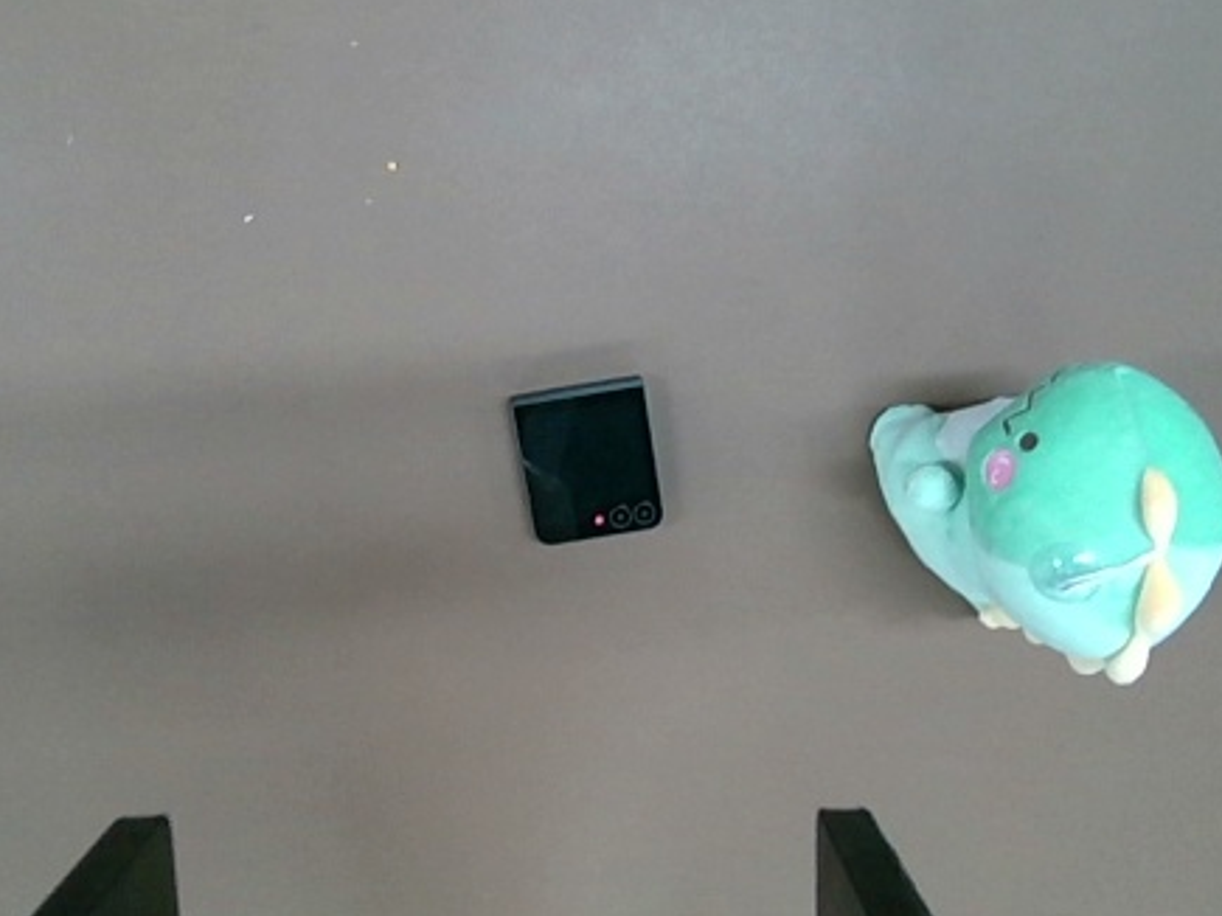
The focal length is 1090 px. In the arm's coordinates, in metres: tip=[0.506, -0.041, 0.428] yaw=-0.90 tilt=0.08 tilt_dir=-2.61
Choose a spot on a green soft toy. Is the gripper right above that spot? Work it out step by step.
Green soft toy: pixel (1071, 504)
Spot straight below the gripper: (549, 396)
Gap right in the picture ≈ 0.209 m
Gap up in the picture ≈ -0.022 m
Picture right, in the arm's axes = (cos(yaw), sin(yaw)) = (cos(-0.90), sin(-0.90)) = (0.622, -0.783)
Picture up, in the arm's axes = (-sin(yaw), cos(yaw)) = (0.783, 0.622)
Move = gap right × picture right + gap up × picture up = 0.209 × (0.622, -0.783) + (-0.022) × (0.783, 0.622) = (0.113, -0.177) m
Goal = tip + move = (0.506, -0.041) + (0.113, -0.177) = (0.619, -0.218) m
Length of the move = √(0.113² + (-0.177)²) = 0.210 m
Lined up (within 0.02 m)? 0.210 ≥ 0.02, so no
